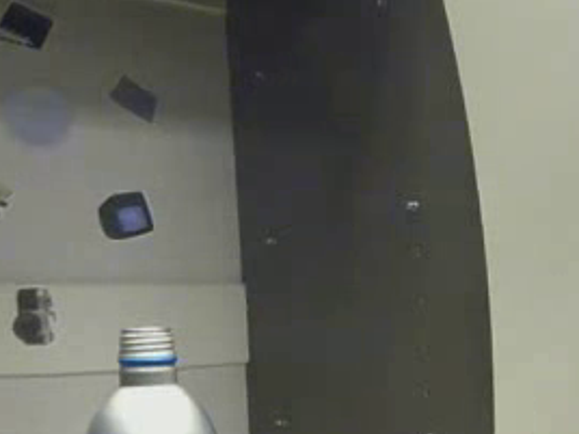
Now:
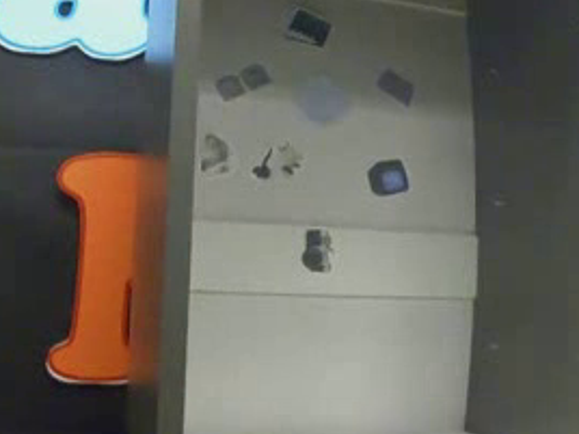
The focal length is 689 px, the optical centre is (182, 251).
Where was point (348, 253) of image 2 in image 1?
[75, 317]
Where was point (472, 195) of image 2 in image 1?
[236, 233]
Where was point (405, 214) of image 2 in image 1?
[149, 262]
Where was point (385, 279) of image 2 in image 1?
[126, 347]
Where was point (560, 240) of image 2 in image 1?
[361, 284]
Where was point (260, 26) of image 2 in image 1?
out of view
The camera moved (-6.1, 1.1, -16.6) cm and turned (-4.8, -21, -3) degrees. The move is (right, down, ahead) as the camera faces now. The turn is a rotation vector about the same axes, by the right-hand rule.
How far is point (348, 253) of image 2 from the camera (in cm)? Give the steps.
Match in image 1: (75, 317)
Lens distortion: too large to triangulate
Depth ≈ 66.7 cm
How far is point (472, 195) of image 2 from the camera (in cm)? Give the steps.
Match in image 1: (236, 233)
Lens distortion: too large to triangulate
Depth ≈ 69.4 cm
